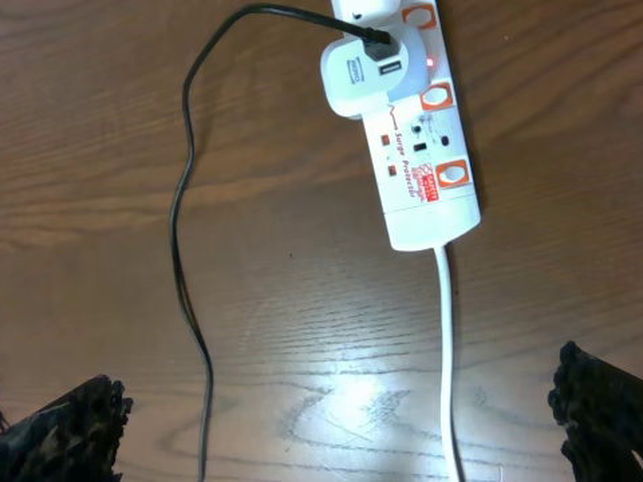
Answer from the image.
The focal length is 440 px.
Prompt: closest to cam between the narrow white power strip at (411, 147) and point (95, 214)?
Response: The narrow white power strip at (411, 147).

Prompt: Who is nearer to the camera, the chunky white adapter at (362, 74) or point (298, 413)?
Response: The chunky white adapter at (362, 74).

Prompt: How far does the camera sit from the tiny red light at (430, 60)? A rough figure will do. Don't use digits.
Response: Twelve inches.

